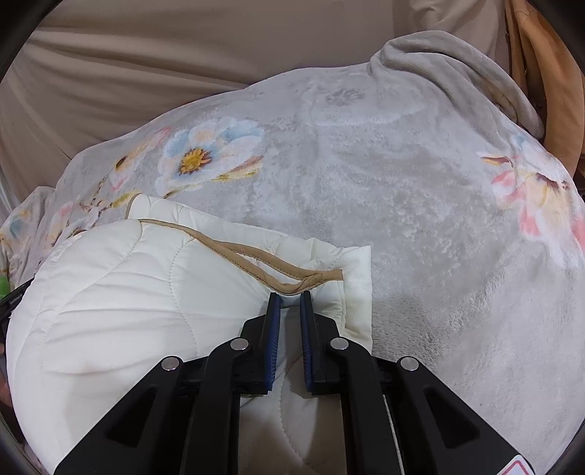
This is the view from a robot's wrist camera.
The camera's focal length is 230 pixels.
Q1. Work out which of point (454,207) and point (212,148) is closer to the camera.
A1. point (454,207)

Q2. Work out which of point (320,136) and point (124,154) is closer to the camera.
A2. point (320,136)

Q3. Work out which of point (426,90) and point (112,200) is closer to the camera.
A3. point (426,90)

